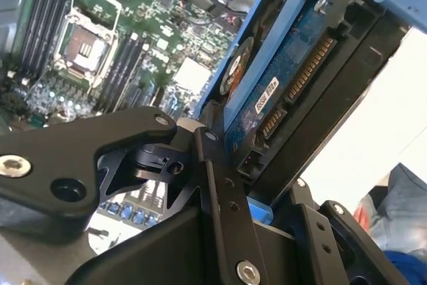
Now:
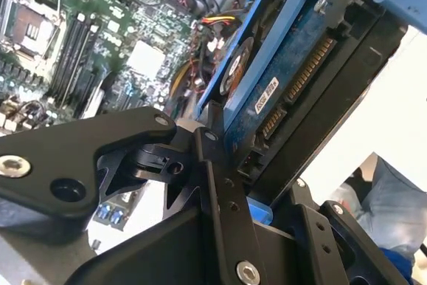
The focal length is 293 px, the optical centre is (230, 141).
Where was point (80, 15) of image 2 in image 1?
[134, 34]
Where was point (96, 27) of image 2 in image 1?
[147, 45]
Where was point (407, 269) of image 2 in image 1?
[423, 273]
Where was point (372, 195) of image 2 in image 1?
[388, 200]
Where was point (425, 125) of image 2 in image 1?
out of view
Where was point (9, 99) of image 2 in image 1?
[58, 113]
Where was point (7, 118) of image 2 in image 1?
hidden
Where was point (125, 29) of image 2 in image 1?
[174, 46]
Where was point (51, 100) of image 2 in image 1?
[98, 113]
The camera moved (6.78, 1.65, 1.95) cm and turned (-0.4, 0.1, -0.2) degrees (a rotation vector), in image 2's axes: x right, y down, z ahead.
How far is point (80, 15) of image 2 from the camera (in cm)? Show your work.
In image 1: (134, 34)
Lens distortion: small
Without the rotation = (134, 34) rotated by (0.4, -0.1, 0.2) degrees = (134, 31)
Shift in x = 134 − 80 = 54 px
Pixels from centre = 134 − 230 = -96 px
Depth = (focal length × move right − pixels from centre × move ahead) / shift = (293 × 6.78 − (-96) × 1.95) / 54 = (1986.54 − (-187.2)) / 54 = 2173.74 / 54 = 40.3 cm
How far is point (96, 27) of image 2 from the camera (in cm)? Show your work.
In image 1: (147, 45)
Lens distortion: small
Without the rotation = (147, 45) rotated by (0.4, -0.1, 0.2) degrees = (147, 42)
Shift in x = 147 − 96 = 51 px
Pixels from centre = 147 − 230 = -83 px
Depth = (focal length × move right − pixels from centre × move ahead) / shift = (293 × 6.78 − (-83) × 1.95) / 51 = (1986.54 − (-161.85)) / 51 = 2148.39 / 51 = 42.1 cm
